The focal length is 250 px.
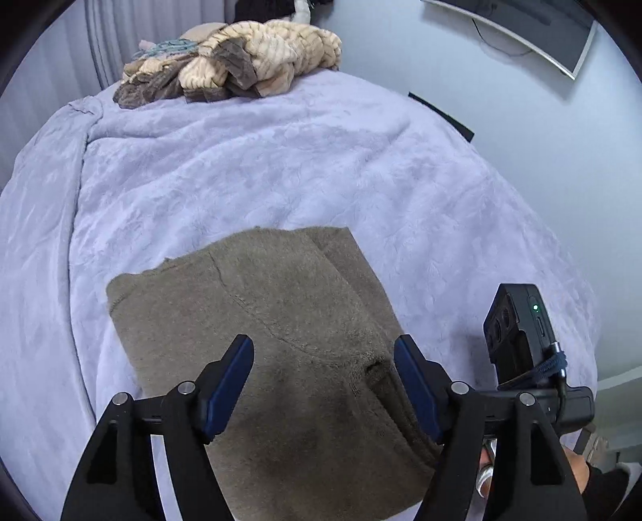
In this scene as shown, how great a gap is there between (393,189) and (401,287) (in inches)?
5.23

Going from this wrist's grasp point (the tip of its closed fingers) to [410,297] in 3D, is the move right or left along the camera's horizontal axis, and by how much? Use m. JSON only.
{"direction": "right", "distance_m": 0.090}

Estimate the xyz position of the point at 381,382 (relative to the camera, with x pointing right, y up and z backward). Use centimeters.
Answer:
(4.0, -7.5, -15.3)

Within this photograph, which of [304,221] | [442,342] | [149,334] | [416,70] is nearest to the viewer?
[149,334]

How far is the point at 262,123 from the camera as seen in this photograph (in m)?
0.335

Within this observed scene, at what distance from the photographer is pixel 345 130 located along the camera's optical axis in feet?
1.047

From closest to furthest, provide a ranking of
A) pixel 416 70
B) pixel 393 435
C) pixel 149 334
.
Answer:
pixel 393 435 → pixel 149 334 → pixel 416 70

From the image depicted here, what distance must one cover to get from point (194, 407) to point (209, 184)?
0.903 feet

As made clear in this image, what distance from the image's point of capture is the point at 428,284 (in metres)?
0.246

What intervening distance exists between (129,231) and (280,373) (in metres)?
0.256

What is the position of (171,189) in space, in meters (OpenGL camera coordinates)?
(-0.194, 0.108, -0.262)

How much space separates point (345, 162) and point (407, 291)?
184 mm

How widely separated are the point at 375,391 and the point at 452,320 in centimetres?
13.3

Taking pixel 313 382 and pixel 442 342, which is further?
pixel 442 342

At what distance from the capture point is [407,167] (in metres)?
0.311

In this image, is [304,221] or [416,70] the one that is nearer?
[304,221]

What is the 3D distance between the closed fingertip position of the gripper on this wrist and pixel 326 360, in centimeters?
4.3

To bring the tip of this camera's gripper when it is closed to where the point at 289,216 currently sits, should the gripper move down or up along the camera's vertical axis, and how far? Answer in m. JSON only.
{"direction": "up", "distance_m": 0.098}

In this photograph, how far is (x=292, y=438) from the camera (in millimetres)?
139

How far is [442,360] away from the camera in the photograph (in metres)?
0.215

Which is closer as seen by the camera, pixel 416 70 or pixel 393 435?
pixel 393 435

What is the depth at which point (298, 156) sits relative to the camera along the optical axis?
0.300m

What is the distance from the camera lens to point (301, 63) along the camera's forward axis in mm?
406

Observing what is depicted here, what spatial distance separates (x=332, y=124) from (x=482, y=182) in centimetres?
24.9

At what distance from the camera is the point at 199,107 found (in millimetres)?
364

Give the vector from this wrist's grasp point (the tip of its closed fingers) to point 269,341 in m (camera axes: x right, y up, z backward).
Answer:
(-0.039, -0.016, -0.044)

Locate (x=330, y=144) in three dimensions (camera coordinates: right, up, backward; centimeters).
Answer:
(1.1, 17.8, -31.0)
